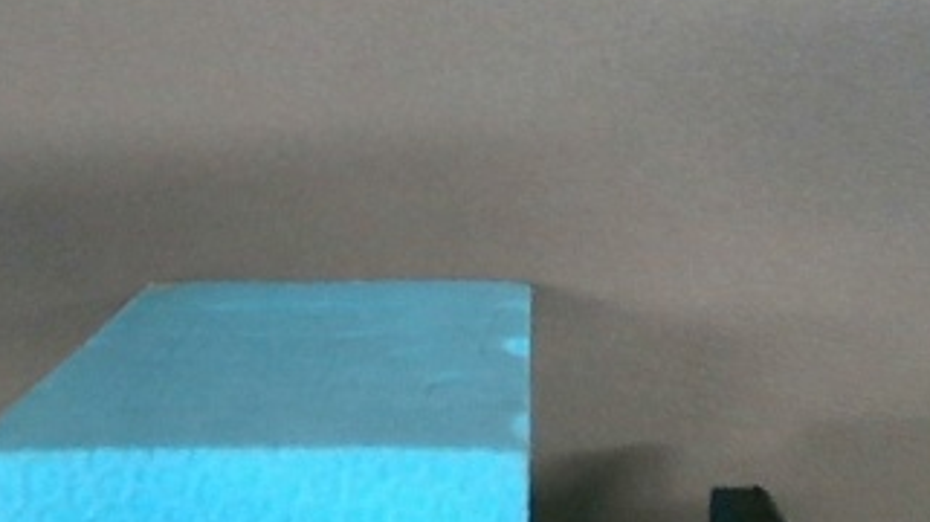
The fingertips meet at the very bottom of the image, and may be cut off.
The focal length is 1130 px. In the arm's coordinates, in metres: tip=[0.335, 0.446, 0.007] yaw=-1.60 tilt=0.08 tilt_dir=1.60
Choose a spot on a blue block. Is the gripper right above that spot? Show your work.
Blue block: pixel (253, 514)
Going straight down, the gripper lands at: (384, 505)
Offset right in the picture ≈ -0.006 m
Offset up in the picture ≈ 0.024 m
Picture right, in the arm's axes = (cos(yaw), sin(yaw)) = (cos(-1.60), sin(-1.60)) = (-0.029, -1.000)
Picture up, in the arm's axes = (-sin(yaw), cos(yaw)) = (1.000, -0.029)
Move = offset right × picture right + offset up × picture up = -0.006 × (-0.029, -1.000) + 0.024 × (1.000, -0.029) = (0.024, 0.005) m
Goal = tip + move = (0.335, 0.446) + (0.024, 0.005) = (0.359, 0.451) m
Length of the move = √(0.024² + 0.005²) = 0.025 m
Lined up (within 0.02 m)? 0.025 ≥ 0.02, so no
